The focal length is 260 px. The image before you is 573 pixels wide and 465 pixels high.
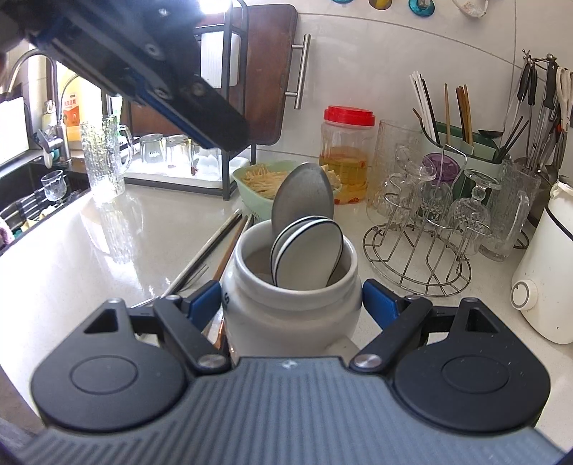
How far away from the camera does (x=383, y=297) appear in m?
0.106

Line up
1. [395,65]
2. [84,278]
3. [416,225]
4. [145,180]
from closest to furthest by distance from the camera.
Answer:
[84,278]
[416,225]
[395,65]
[145,180]

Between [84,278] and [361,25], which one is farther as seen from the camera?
[361,25]

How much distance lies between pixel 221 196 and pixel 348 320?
0.386 meters

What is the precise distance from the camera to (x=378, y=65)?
1.395ft

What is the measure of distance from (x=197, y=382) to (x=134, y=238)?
35.7 cm

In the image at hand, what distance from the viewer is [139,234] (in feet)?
1.132

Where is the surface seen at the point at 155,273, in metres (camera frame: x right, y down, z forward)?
(-0.161, 0.065, 0.284)

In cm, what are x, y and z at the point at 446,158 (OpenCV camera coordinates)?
(21.5, -8.3, 31.1)

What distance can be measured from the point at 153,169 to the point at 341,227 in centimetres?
41.5

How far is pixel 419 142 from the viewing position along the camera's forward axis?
39.2 cm

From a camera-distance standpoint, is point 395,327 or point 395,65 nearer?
point 395,327

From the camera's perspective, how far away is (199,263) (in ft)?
1.013

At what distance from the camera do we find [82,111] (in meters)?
0.606

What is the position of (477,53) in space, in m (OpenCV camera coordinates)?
(0.375, -0.333, 0.347)

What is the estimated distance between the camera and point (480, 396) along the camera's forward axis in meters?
0.035

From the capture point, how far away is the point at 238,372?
51 mm

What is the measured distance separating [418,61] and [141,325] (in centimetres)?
55.7

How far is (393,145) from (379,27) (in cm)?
24.6

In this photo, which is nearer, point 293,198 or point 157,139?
point 293,198

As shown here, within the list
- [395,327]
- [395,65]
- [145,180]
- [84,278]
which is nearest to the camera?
[395,327]

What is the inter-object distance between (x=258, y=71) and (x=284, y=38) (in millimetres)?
81

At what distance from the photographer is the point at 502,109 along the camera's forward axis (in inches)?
15.14
